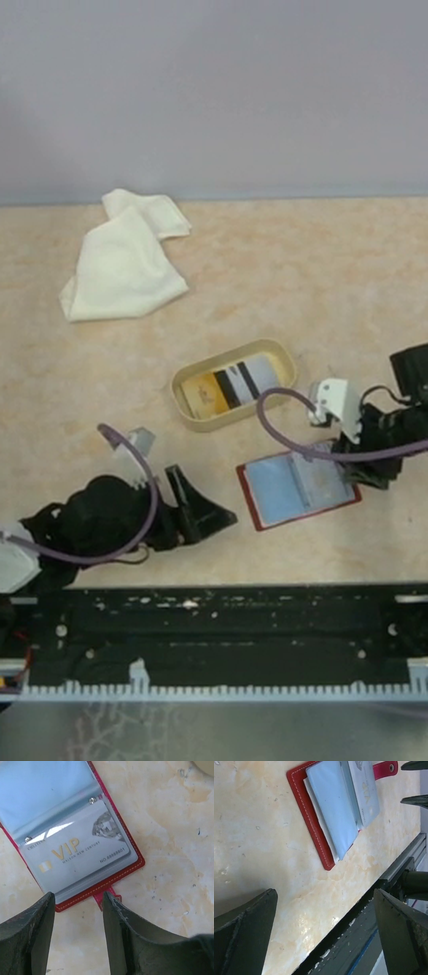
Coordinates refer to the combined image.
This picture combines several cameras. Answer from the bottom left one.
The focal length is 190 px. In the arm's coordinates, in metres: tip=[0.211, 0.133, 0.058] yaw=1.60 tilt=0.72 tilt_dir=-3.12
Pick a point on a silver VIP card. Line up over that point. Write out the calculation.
Silver VIP card: at (77, 852)
Going straight down, the gripper lands at: (78, 886)
Error right in the image: about -0.001 m
Error up in the image: about 0.032 m
Image right, in the arm's axes = (cos(yaw), sin(yaw)) = (cos(1.60), sin(1.60)) = (-0.029, 1.000)
Image up, in the arm's axes = (-sin(yaw), cos(yaw)) = (-1.000, -0.029)
Move = error right * image right + error up * image up = -0.001 * (-0.029, 1.000) + 0.032 * (-1.000, -0.029) = (-0.032, -0.002) m
Goal = tip + move = (0.211, 0.133) + (-0.032, -0.002) = (0.179, 0.131) m
Distance to move = sqrt((-0.032)^2 + (-0.002)^2) = 0.032 m
Lined up before the move (within 0.02 m)? 0.032 >= 0.02, so no
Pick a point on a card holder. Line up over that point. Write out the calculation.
Card holder: at (42, 805)
Going straight down, the gripper lands at: (78, 886)
Error right in the image: about -0.033 m
Error up in the image: about 0.073 m
Image right, in the arm's axes = (cos(yaw), sin(yaw)) = (cos(1.60), sin(1.60)) = (-0.029, 1.000)
Image up, in the arm's axes = (-sin(yaw), cos(yaw)) = (-1.000, -0.029)
Move = error right * image right + error up * image up = -0.033 * (-0.029, 1.000) + 0.073 * (-1.000, -0.029) = (-0.072, -0.035) m
Goal = tip + move = (0.211, 0.133) + (-0.072, -0.035) = (0.139, 0.098) m
Distance to move = sqrt((-0.072)^2 + (-0.035)^2) = 0.080 m
Lined up before the move (within 0.02 m)? 0.080 >= 0.02, so no
